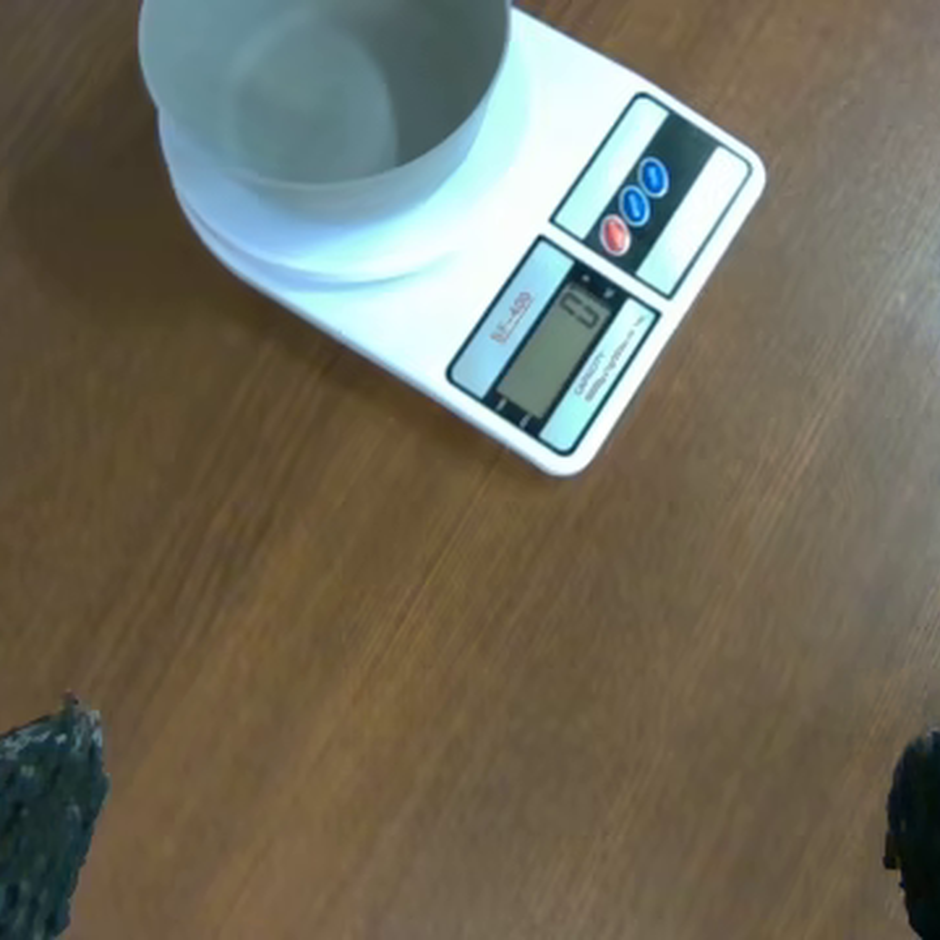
The depth of the scale at (573, 330) is 31.9 cm.
Relative to the end effector, the scale at (573, 330) falls on the right.
